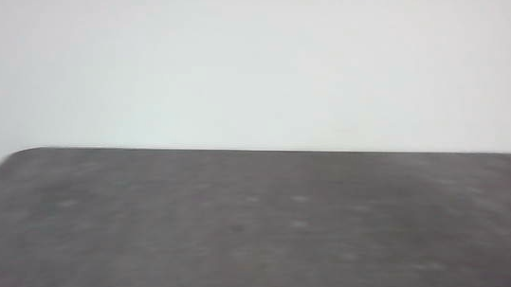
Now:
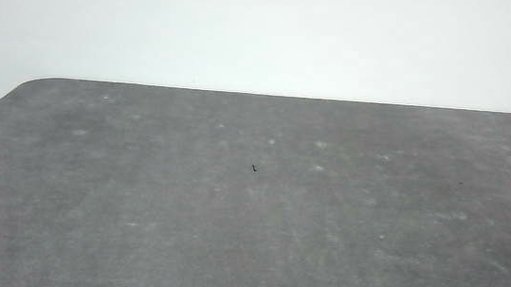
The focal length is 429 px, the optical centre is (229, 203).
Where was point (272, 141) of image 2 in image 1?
[253, 199]
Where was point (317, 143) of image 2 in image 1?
[295, 198]
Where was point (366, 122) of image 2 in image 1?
[341, 172]
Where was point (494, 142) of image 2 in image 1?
[463, 184]
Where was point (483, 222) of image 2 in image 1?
[457, 269]
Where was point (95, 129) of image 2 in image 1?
[82, 199]
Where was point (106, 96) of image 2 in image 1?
[91, 163]
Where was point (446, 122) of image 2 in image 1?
[416, 167]
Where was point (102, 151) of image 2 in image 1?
[90, 221]
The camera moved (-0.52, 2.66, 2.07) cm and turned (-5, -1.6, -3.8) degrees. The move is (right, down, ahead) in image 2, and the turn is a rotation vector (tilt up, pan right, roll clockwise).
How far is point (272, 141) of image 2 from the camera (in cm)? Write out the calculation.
In image 1: (253, 199)
Lens distortion: small
Without the rotation = (253, 199) rotated by (5, 1.6, 3.8) degrees = (267, 163)
Shift in y = 163 − 141 = 22 px
Pixels from centre = 163 − 203 = -40 px
Depth = (focal length × move down − pixels from centre × move ahead) / shift = (429 × 2.66 − (-40) × 2.07) / 22 = (1141.14 − (-82.8)) / 22 = 1223.94 / 22 = 55.6 cm
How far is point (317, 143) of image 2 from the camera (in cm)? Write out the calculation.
In image 1: (295, 198)
Lens distortion: small
Without the rotation = (295, 198) rotated by (5, 1.6, 3.8) degrees = (309, 165)
Shift in y = 165 − 143 = 22 px
Pixels from centre = 165 − 203 = -38 px
Depth = (focal length × move down − pixels from centre × move ahead) / shift = (429 × 2.66 − (-38) × 2.07) / 22 = (1141.14 − (-78.66)) / 22 = 1219.8 / 22 = 55.4 cm
